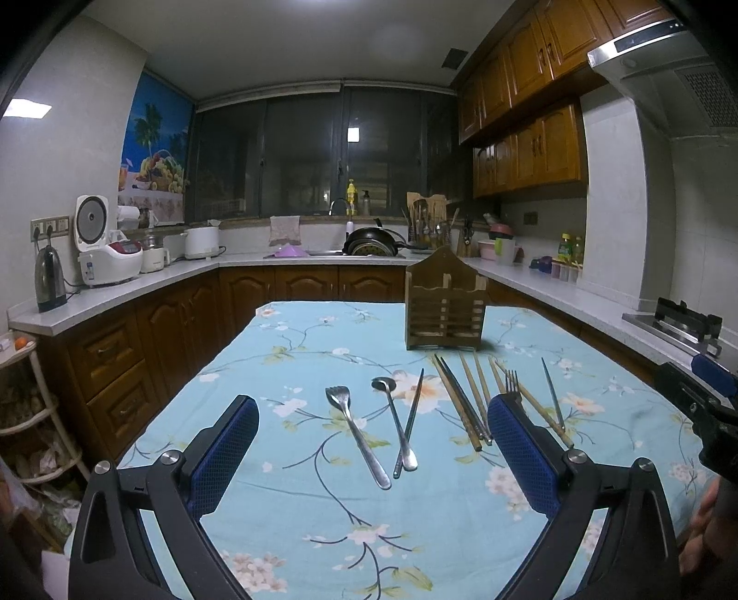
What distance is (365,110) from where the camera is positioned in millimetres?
1863

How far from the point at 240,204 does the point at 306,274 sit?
3.769 feet

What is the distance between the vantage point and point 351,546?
6.59 inches

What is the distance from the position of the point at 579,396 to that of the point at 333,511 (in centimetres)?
37.8

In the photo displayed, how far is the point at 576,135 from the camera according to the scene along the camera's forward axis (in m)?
0.881

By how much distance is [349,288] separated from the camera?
1502 mm

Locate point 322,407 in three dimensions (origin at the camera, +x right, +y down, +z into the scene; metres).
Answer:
(-0.064, 0.113, 0.348)

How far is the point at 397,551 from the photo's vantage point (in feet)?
0.532

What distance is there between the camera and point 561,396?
0.359m

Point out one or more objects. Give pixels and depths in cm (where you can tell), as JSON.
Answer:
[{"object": "slotted steel spoon", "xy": [358, 434], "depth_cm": 30.2}, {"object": "small steel spoon", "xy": [397, 420], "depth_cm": 32.8}, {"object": "white rack", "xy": [28, 416]}, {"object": "floral blue table", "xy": [295, 499], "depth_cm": 20.9}, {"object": "wooden utensil holder", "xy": [445, 307], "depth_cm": 50.4}, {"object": "pan", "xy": [369, 243]}]

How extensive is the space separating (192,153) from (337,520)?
9.344 ft

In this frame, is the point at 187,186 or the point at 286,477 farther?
the point at 187,186

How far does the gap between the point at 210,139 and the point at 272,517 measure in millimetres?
2770

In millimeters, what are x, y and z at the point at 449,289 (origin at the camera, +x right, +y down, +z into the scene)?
(130, -47, 492)

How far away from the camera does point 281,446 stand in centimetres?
27.3

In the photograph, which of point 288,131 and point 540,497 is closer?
point 540,497

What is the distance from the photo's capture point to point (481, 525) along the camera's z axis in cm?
18.0

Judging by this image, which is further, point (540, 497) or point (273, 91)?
point (273, 91)
